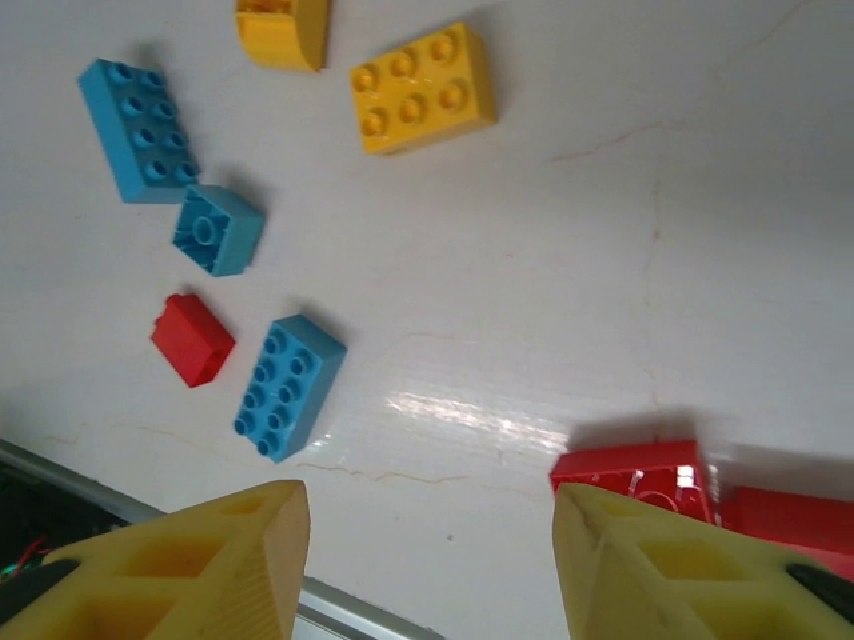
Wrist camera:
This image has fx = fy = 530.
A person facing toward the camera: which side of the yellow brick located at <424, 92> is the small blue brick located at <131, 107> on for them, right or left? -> Right
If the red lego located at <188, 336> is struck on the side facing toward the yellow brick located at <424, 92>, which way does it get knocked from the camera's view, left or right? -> Left
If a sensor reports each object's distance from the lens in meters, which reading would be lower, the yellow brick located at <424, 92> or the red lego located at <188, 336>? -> The yellow brick
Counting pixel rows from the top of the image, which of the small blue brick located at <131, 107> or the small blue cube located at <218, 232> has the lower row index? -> The small blue brick
